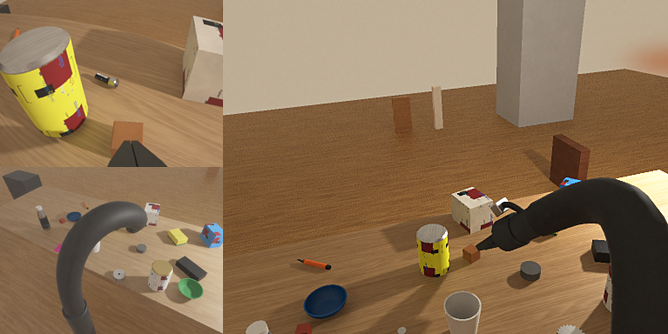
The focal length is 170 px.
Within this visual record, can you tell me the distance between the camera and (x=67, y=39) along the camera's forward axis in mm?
147

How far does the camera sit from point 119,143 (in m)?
0.155

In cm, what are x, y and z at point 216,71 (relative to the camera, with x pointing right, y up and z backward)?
(12.2, 1.6, -17.7)

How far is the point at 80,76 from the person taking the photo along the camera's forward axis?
0.273 metres

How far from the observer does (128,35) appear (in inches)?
14.10

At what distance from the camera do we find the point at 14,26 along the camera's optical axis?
0.472m

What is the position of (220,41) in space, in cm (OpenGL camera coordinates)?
(13.2, 5.4, -17.9)

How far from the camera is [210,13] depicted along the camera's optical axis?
6.606ft

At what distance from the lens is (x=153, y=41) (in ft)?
1.102

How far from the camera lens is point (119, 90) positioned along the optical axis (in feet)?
0.806

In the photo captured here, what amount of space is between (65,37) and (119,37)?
8.65 inches

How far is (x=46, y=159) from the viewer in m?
0.177

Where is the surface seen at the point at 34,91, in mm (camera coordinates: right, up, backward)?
(-65, -6, -138)
